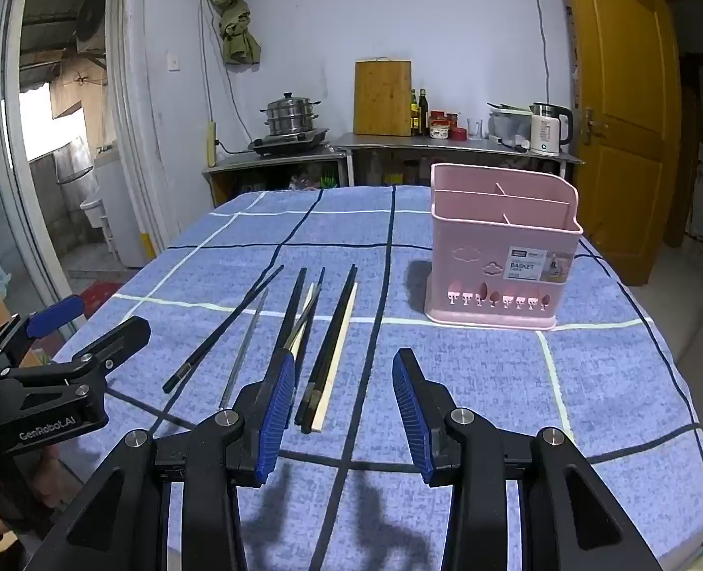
camera to the point at 283,192 distance pls
0.729 metres.
The point at 254,368 closer than 0.39 metres to the lens? (Y/N)
Y.
Estimate depth: the point at 310,440.
0.205 metres.
From the camera's point of view, how much farther is the point at 553,265 than the point at 240,458?
0.178 metres.
Which of the point at 267,359 and the point at 586,406 is the camera farther from?
The point at 267,359.
